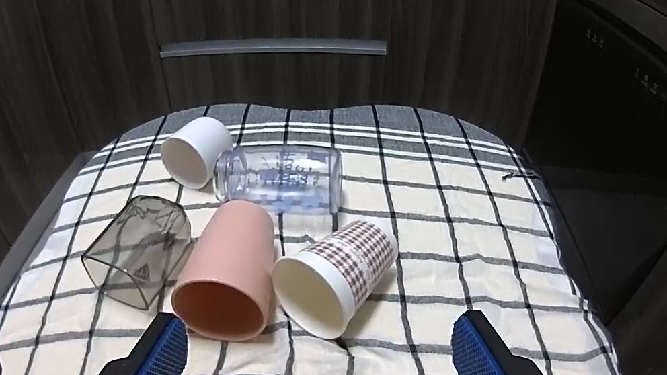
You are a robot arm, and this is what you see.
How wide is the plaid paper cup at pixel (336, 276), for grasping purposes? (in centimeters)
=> 6.1
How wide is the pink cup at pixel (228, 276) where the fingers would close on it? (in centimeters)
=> 7.0
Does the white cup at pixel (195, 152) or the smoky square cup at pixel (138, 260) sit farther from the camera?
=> white cup
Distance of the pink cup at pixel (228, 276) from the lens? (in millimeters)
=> 282
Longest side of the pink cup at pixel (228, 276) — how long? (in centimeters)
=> 11.8
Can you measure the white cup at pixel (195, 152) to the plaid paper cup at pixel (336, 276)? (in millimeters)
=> 224
